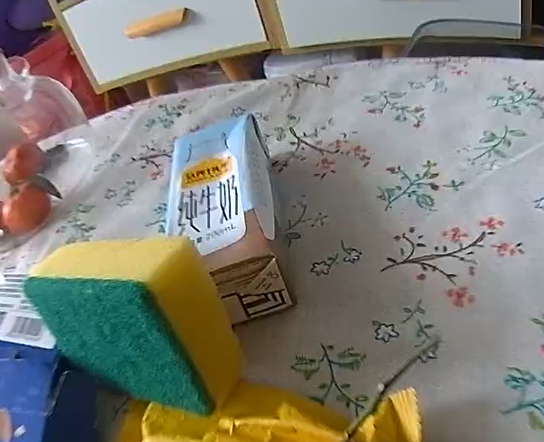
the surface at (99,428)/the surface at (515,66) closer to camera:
the surface at (99,428)
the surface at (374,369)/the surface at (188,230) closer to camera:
the surface at (374,369)
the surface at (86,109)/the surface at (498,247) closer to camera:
the surface at (498,247)
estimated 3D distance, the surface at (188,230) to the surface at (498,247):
13.5 centimeters
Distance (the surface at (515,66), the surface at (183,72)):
73.0 centimeters
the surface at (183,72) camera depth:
92.1 centimeters
